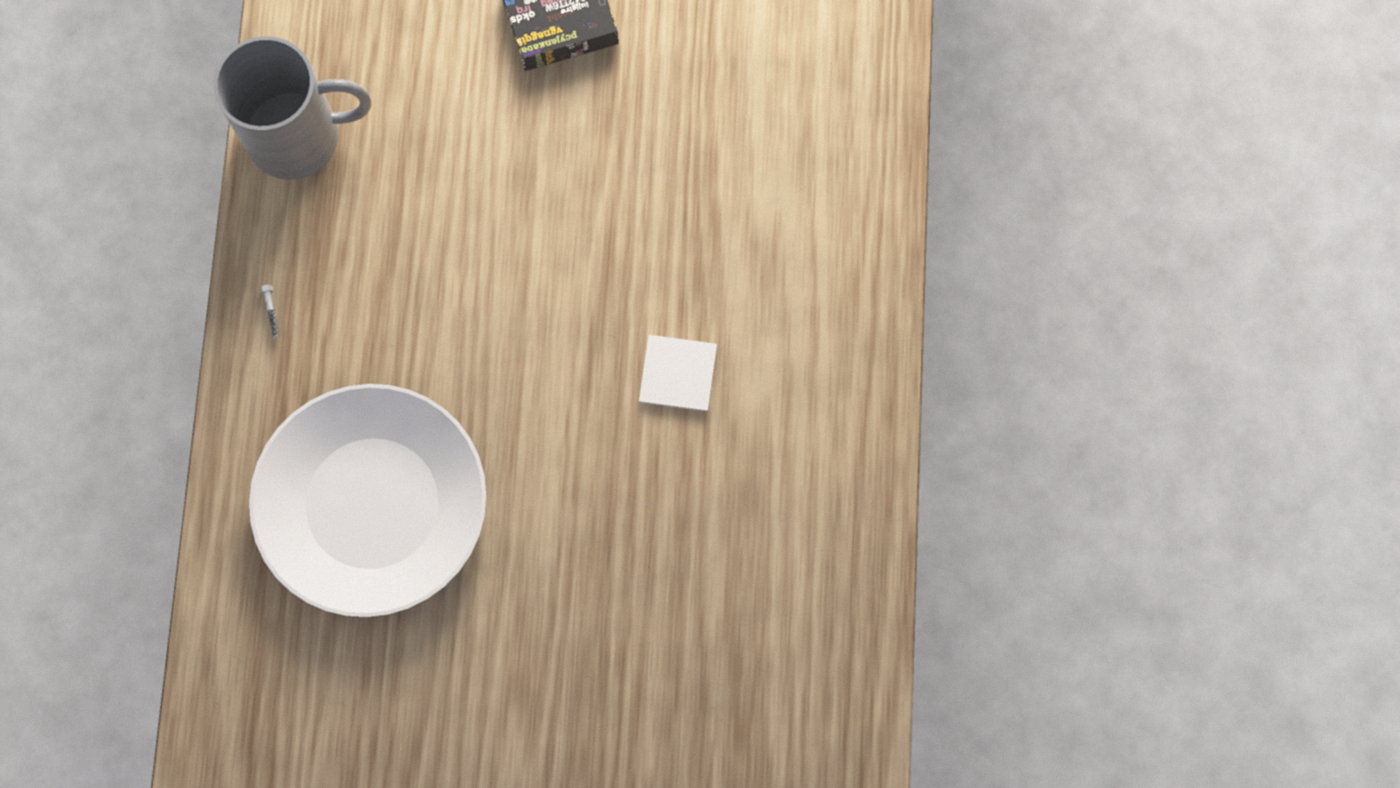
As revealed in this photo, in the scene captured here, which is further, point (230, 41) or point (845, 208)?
point (230, 41)

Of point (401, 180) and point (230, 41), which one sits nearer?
point (401, 180)

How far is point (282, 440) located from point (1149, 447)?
114.2cm

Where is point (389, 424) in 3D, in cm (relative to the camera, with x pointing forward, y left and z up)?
(160.4, 25.1, -2.5)

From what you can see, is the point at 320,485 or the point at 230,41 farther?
the point at 230,41

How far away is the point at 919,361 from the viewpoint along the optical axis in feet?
5.345

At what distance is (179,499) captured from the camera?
2.311 meters

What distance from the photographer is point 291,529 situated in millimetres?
1583

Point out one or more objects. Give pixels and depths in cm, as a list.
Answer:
- tile [677,373]: 161.9 cm
- mug [274,95]: 167.2 cm

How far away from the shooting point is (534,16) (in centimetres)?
166.8

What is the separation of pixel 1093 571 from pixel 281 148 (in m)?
1.137

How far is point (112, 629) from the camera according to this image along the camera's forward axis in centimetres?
227.5

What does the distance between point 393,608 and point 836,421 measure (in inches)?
15.17

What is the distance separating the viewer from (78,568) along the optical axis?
2291 millimetres

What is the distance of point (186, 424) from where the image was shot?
2.332m

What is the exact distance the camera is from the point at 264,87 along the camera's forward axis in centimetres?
164.9

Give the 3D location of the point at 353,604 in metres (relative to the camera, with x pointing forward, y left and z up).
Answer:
(1.558, 0.272, -0.165)

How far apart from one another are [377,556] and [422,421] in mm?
114
